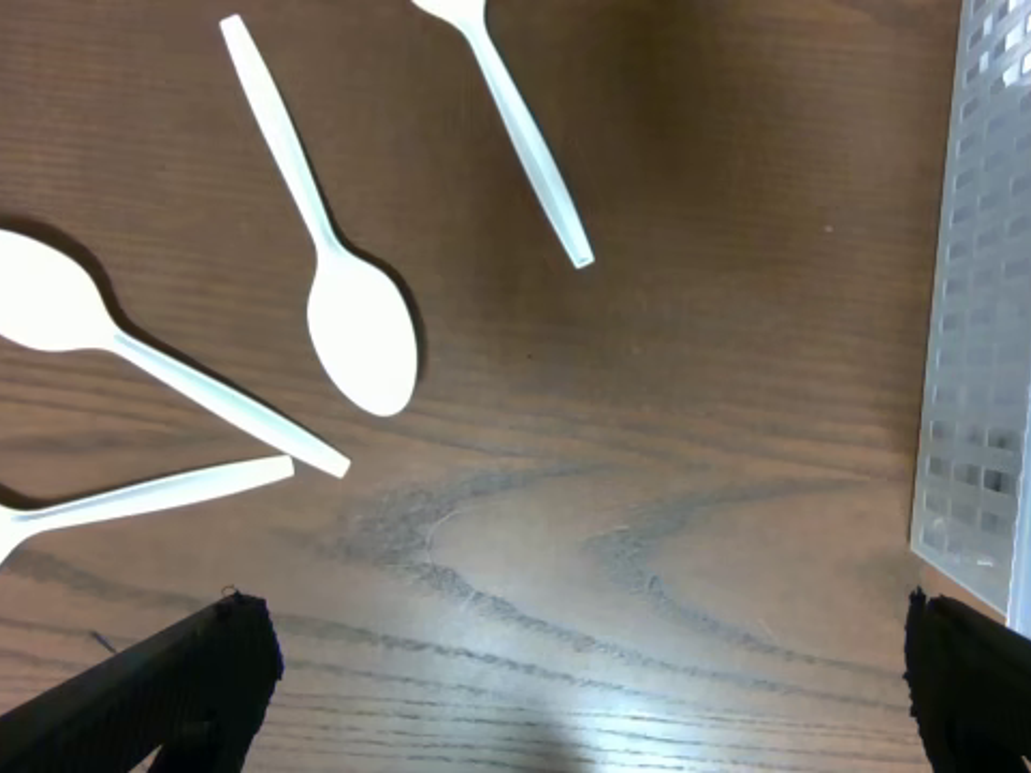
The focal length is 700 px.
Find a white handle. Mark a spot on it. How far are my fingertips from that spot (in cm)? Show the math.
Where the fingertips would meet: at (579, 635), depth ≈ 9.5 cm
White handle: at (226, 404), depth ≈ 27.2 cm
Forward = object depth - fingertip depth = 27.2 - 9.5 = 17.7 cm
Right of the fingertips ≈ -14.0 cm
Down from the fingertips ≈ -2.7 cm
Distance = sqrt(forward^2 + right^2 + down^2) = sqrt(17.7^2 + (-14.0)^2 + (-2.7)^2) = 22.7 cm
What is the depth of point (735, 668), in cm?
28.0
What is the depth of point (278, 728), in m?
0.28
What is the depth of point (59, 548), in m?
0.27
